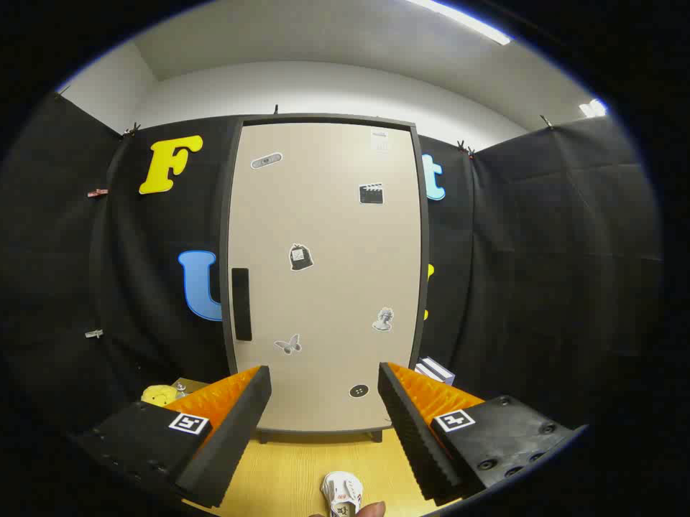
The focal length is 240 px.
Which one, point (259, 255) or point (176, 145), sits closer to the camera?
point (259, 255)

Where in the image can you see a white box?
(436, 370)

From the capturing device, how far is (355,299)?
407 millimetres

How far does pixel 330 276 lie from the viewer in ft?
1.318

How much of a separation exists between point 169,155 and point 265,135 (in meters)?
0.699

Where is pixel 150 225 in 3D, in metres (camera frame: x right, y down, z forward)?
(-0.764, -0.165, 0.693)

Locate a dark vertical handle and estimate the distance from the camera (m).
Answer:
[242,303], 0.386 m

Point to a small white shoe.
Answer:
(342,493)

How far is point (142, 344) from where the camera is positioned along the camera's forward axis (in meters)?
0.677

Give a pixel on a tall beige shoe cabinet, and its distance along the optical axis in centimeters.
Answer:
[325,276], 40.1 centimeters

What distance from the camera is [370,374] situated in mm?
415

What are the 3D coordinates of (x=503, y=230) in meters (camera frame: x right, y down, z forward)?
(0.731, -0.152, 0.901)

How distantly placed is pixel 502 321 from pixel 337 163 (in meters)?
0.999

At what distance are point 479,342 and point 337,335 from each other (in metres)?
0.927

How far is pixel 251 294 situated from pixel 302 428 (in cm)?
39.3

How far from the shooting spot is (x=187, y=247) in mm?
746

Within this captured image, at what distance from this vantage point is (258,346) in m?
0.392

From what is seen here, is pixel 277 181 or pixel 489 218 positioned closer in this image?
pixel 277 181

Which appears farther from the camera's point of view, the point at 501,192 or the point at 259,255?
the point at 501,192

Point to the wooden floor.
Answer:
[290,467]

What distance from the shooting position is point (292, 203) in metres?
0.392

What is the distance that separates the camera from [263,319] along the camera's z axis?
0.392m
